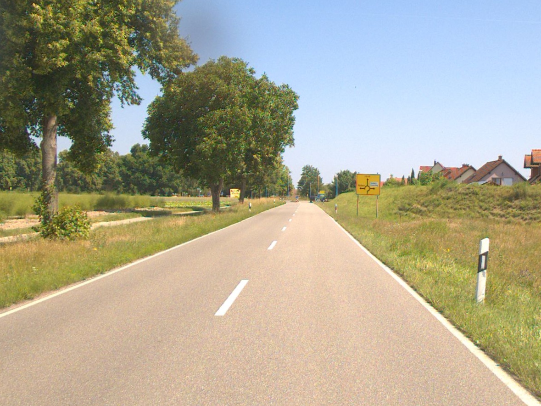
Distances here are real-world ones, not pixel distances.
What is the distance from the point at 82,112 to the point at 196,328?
16195 millimetres

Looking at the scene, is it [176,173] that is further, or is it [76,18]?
[176,173]

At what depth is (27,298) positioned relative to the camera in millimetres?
11428

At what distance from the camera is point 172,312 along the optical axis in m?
9.86

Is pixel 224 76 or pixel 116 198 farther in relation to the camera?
pixel 116 198

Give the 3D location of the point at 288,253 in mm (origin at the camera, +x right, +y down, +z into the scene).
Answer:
(493, 1272, 19673)

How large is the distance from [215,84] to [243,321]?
47.8 meters

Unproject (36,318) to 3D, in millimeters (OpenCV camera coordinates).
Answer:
(-2947, 1388, 9667)

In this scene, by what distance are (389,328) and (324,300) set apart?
239cm

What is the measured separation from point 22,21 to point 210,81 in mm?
37694

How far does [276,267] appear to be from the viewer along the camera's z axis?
628 inches

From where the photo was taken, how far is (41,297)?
458 inches

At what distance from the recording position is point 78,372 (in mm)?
6606

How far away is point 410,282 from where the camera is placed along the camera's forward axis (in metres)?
13.3

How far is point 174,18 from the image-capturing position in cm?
2180

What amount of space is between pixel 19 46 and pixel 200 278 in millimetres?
8109

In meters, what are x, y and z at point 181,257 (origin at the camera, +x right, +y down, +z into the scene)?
(-2.19, 1.30, 18.67)

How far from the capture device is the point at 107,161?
77.3ft

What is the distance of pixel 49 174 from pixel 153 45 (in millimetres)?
4880

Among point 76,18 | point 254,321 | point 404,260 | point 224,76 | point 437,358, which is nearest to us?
point 437,358

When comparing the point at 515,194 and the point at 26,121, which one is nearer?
the point at 26,121

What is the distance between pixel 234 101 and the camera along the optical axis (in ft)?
182

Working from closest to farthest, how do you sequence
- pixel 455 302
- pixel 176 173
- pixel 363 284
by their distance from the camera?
1. pixel 455 302
2. pixel 363 284
3. pixel 176 173
